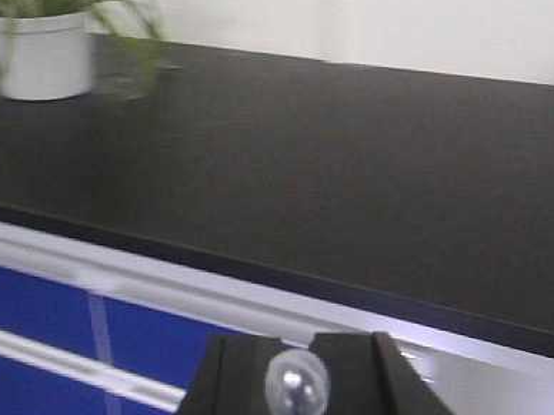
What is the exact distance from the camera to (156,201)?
801mm

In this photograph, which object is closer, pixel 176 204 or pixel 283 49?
pixel 176 204

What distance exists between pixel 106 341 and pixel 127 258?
16.5 cm

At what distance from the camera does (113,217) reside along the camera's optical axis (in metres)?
0.768

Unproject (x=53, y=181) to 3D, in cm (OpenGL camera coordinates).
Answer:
(-26.6, 3.1, -85.1)

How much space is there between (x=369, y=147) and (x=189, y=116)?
11.22 inches

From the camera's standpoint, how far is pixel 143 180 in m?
0.851

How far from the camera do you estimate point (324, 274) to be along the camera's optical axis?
2.155 ft

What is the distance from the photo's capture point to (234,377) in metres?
0.104

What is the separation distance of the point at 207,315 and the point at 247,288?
3.74 inches

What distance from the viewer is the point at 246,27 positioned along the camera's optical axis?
4.545 feet

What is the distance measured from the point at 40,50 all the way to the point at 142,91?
170mm

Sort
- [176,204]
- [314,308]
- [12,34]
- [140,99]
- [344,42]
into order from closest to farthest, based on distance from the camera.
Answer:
1. [314,308]
2. [176,204]
3. [12,34]
4. [140,99]
5. [344,42]

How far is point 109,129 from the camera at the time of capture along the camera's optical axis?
100.7 centimetres

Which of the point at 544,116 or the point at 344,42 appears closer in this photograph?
the point at 544,116

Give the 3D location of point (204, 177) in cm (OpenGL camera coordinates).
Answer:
(-8.8, 3.6, -85.7)

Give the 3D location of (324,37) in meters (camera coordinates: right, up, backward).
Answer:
(0.090, 0.321, -1.327)

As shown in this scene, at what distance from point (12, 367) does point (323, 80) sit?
664mm

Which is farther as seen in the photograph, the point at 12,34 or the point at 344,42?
the point at 344,42

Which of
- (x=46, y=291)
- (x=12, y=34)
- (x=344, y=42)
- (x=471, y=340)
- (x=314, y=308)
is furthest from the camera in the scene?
(x=344, y=42)

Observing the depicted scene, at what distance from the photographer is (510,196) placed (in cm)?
79.8

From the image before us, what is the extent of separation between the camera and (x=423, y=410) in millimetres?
94

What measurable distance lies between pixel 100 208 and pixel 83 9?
433 millimetres
